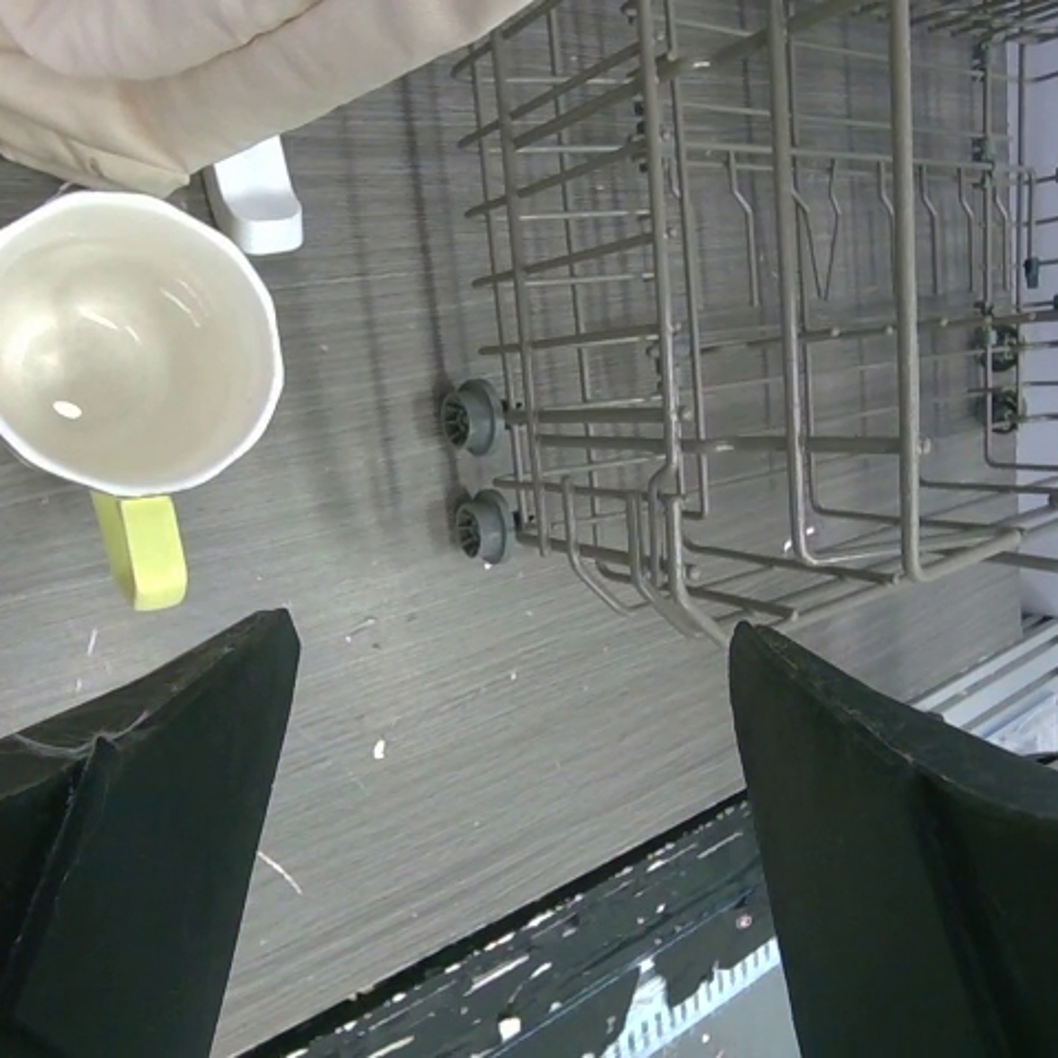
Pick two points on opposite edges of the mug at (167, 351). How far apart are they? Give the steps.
Physical span: about 8.0 cm
Edges: (30, 462), (259, 279)
Span in pixels = sqrt((259 - 30)^2 + (462 - 279)^2) = 293 px
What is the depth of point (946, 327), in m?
0.619
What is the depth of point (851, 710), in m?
0.099
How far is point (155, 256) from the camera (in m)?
0.264
